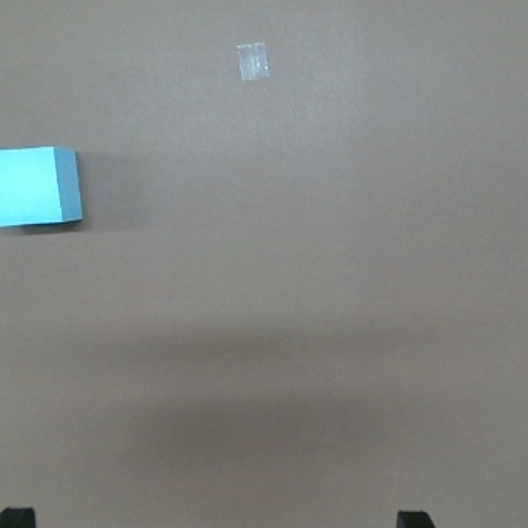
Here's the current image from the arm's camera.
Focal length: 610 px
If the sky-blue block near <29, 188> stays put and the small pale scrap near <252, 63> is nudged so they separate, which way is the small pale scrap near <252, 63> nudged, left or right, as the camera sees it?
right
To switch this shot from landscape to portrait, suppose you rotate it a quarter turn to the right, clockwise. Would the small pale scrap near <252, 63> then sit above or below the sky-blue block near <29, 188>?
below
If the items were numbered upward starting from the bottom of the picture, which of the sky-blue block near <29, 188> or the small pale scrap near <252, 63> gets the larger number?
the small pale scrap
